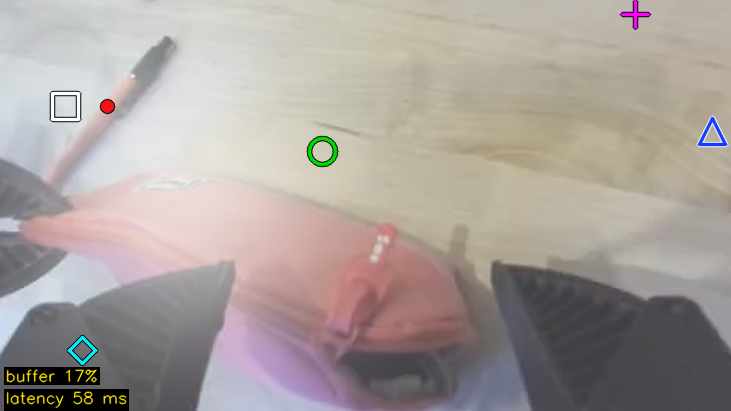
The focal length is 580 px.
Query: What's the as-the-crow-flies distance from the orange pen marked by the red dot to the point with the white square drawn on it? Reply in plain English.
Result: My estimate is 6 cm.
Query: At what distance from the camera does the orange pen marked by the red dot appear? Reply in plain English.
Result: Roughly 38 cm from the viewpoint.
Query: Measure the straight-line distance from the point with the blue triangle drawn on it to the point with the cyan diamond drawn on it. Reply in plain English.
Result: approx 24 cm
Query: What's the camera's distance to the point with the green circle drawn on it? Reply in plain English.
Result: It's about 32 cm away.
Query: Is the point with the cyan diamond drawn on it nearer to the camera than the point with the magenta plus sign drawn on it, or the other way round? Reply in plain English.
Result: the point with the cyan diamond drawn on it
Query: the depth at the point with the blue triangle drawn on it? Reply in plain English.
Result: Depth: 23 cm.
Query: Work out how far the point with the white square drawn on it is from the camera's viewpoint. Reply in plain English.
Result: 42 cm or so.
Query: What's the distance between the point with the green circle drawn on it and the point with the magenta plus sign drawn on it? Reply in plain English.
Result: ~16 cm
